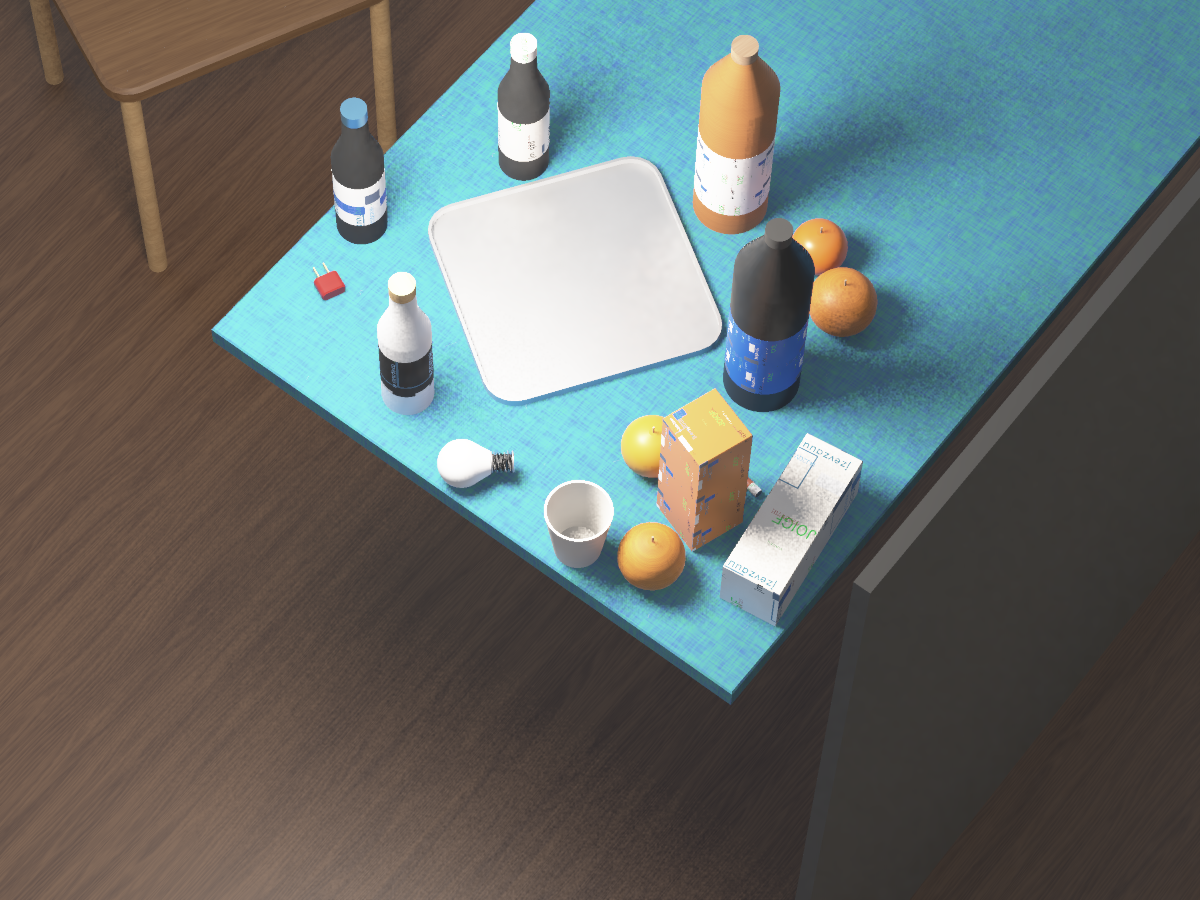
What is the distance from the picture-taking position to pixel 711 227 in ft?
13.167

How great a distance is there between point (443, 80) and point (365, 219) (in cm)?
133.0

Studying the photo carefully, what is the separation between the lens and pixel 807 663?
477.4 cm

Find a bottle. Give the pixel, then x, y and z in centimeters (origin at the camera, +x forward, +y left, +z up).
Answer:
[405,349], at (376.4, 21.3, 11.0)

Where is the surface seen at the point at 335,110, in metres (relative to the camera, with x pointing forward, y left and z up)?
(5.217, 0.402, 0.516)

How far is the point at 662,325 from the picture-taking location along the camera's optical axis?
12.953 ft

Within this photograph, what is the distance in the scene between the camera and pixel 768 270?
3.674 m

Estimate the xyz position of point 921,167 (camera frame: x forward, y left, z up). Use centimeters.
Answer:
(406.7, -38.1, 33.4)

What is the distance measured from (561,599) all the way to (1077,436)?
1.252 meters

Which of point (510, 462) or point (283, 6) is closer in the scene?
point (510, 462)

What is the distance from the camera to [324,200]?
5.136 m

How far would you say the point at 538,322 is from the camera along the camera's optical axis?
3.947 meters

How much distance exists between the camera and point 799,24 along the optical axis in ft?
13.668

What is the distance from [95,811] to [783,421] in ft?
4.186

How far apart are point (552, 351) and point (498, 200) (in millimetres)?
216

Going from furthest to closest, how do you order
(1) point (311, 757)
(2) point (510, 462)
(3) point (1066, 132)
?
(1) point (311, 757) → (3) point (1066, 132) → (2) point (510, 462)

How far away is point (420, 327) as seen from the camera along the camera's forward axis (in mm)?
3756

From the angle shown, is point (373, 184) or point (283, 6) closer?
point (373, 184)
